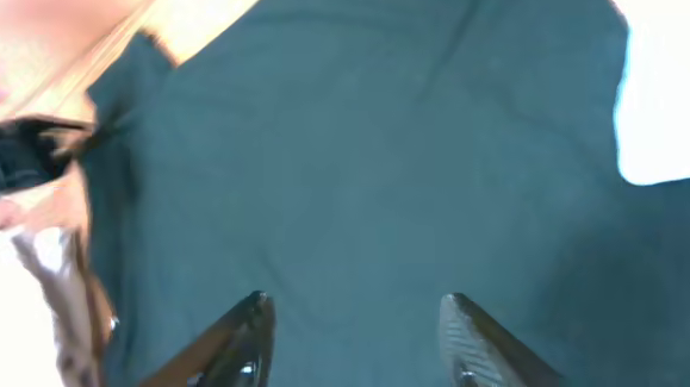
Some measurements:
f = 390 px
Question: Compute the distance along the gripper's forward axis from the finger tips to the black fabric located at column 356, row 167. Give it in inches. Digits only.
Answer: 9.5

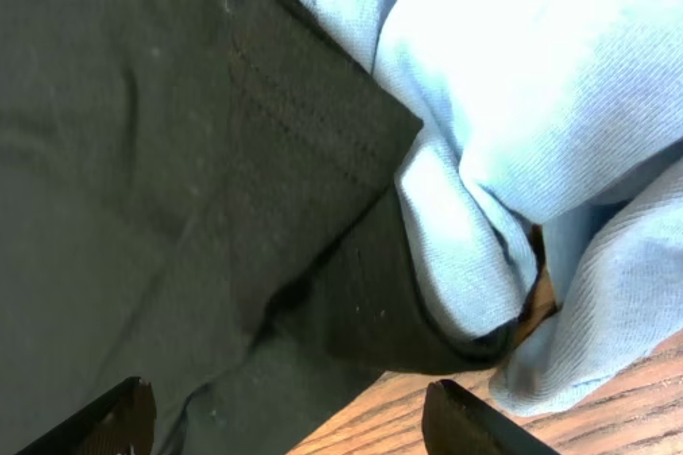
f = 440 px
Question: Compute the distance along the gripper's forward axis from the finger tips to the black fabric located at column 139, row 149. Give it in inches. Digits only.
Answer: 4.5

